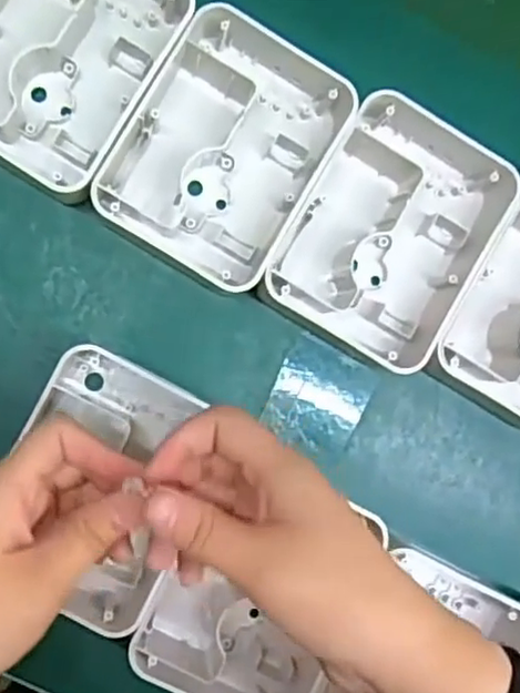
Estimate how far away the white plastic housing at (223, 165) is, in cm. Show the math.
Opposite edges: (291, 44), (164, 254)
Physical size: about 13.2 cm
Size in pixels = sqrt((291 - 164)^2 + (254 - 44)^2) = 245 px
Focal length: about 730 px
Depth = focal length * physical size / size in pixels = 730 * 13.2 / 245 = 39.3 cm
